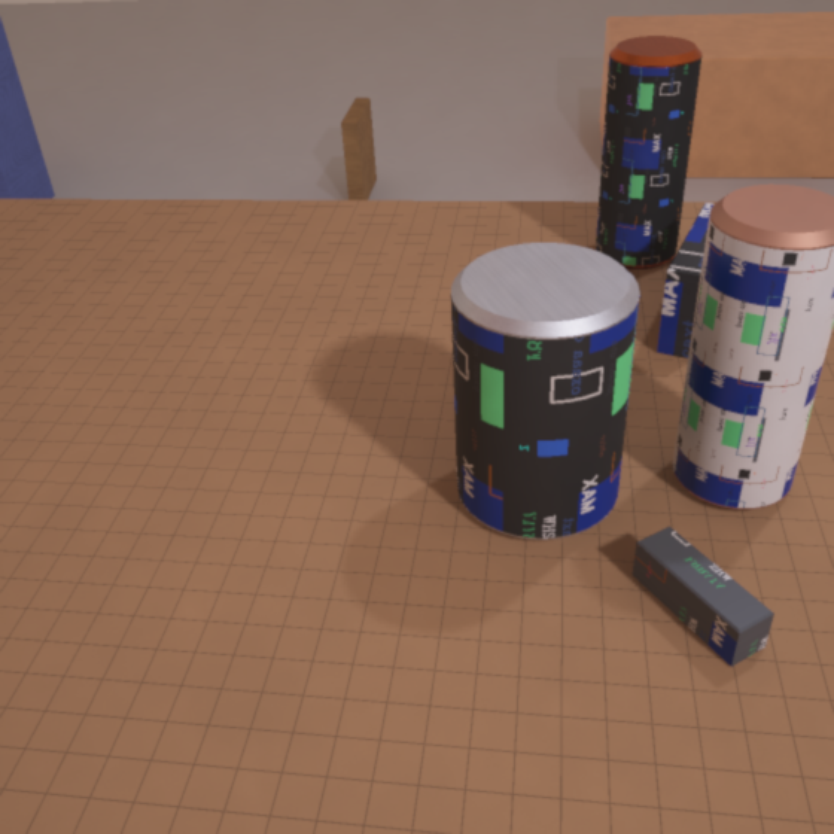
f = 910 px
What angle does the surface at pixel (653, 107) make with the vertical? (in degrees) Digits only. 0
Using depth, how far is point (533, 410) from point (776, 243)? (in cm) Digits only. 10.6
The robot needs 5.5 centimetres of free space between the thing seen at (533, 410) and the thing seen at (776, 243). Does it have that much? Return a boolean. False
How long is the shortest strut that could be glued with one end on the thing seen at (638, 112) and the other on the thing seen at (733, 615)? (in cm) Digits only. 26.0
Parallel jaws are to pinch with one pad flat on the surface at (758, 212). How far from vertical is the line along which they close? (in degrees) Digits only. 0
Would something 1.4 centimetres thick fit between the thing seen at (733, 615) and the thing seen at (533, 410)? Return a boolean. True
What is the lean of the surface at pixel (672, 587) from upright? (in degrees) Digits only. 0
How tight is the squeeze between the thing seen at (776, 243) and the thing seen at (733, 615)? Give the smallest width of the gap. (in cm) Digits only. 4.0
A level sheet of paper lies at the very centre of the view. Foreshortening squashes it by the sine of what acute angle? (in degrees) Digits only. 36
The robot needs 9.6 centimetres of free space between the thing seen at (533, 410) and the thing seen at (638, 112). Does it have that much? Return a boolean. True
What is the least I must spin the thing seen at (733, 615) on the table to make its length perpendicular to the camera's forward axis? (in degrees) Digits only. 60
